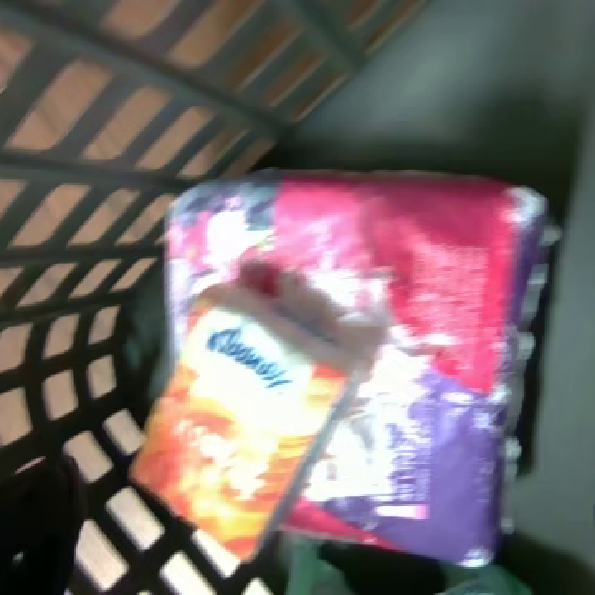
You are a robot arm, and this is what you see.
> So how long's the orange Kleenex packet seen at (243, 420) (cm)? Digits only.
7.4
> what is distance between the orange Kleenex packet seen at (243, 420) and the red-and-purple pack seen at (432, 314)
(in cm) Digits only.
6.6
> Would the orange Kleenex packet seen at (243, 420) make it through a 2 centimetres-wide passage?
no
